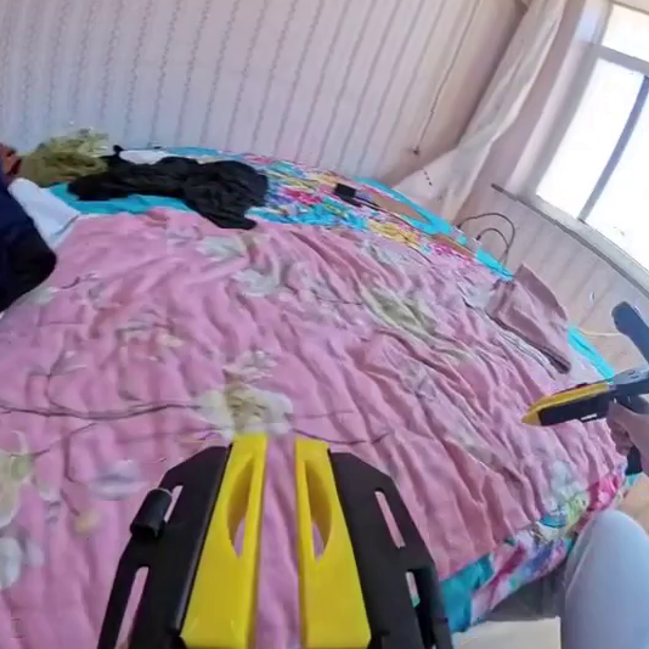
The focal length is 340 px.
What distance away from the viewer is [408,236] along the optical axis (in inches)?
49.19

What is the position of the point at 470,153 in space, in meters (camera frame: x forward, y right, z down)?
(2.054, 0.923, -1.137)

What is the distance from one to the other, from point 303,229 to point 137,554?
84.0 cm

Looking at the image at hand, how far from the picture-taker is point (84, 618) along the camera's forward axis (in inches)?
5.13

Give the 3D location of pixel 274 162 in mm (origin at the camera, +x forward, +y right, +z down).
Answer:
(1724, -233, -847)

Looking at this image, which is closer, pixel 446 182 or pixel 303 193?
pixel 303 193

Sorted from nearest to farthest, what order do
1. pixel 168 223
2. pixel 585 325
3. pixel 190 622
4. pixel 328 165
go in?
pixel 190 622, pixel 168 223, pixel 585 325, pixel 328 165

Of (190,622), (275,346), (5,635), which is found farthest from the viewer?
(275,346)

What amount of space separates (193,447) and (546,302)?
3.672 ft

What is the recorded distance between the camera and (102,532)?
18.2 cm

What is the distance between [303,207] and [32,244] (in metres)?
0.839

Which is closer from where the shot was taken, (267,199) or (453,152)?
(267,199)

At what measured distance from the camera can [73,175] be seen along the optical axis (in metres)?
0.858

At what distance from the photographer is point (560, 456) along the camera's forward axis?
0.456 m

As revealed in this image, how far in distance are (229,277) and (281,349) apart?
0.185 metres

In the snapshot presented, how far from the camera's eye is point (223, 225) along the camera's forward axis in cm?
73.6

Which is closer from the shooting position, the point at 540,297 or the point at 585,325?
the point at 540,297

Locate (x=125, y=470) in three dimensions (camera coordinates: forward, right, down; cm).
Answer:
(23.1, -16.2, 11.0)

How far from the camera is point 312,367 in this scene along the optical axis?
40.1cm

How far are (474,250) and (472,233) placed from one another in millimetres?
941

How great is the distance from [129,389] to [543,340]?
921 mm

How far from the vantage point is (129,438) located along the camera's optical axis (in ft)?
0.843

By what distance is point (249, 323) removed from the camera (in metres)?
0.441
